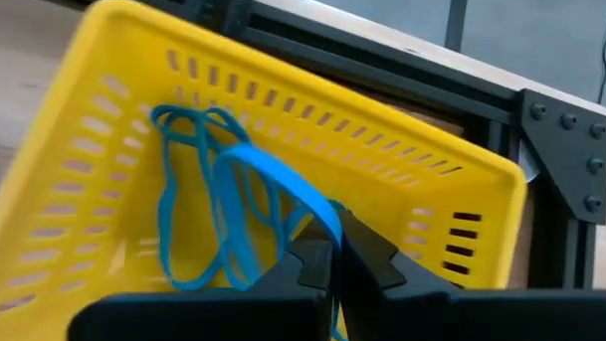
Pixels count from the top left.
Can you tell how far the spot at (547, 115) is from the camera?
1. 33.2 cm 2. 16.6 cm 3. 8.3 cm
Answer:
2
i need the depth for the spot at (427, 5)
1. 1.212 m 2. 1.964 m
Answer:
1
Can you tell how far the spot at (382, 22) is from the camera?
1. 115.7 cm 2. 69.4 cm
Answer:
1
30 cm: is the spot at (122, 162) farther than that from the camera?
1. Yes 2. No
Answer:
2
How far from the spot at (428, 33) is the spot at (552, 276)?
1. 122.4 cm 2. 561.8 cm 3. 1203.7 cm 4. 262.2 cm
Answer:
1
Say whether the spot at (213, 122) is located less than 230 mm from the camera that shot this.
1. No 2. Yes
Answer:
2
